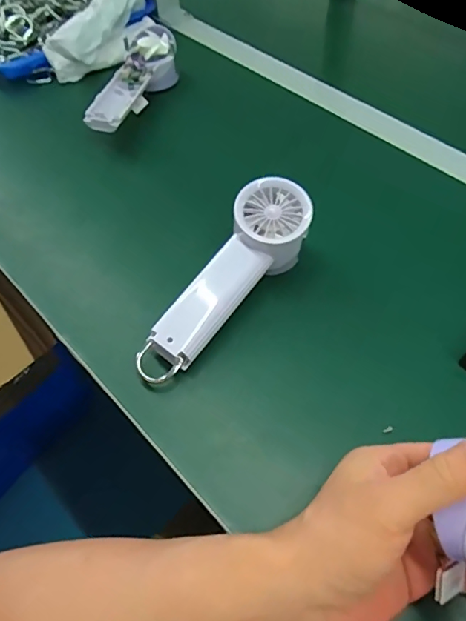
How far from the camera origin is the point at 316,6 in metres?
1.06

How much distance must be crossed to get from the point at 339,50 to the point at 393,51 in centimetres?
12.2

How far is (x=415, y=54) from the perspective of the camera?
1.09 meters

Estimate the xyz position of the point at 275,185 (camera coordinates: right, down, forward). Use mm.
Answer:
(35, -102, 401)

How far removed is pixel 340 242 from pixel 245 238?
0.11 metres

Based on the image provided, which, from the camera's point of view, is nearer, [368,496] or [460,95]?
[368,496]

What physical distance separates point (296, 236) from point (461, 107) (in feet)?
3.34

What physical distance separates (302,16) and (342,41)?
0.353 ft

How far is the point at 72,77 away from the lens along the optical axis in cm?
62.9

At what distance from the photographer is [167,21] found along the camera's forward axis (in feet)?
2.33

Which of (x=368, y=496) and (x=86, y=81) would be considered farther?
(x=86, y=81)

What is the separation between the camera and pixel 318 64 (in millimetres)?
1104

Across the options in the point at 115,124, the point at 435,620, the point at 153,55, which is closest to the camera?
the point at 435,620

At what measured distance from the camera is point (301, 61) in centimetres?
109.5

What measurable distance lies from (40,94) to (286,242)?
0.44 meters

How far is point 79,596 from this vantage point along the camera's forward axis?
0.906 feet

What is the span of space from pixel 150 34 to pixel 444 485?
59.2cm

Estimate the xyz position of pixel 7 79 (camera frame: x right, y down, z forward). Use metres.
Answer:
(-0.293, -0.301, 0.638)

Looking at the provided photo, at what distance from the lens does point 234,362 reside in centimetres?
39.4

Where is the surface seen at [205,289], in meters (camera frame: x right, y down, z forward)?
(-0.022, -0.017, 0.396)

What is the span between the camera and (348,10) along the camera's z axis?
1003 millimetres

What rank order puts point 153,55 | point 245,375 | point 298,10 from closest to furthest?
point 245,375 < point 153,55 < point 298,10
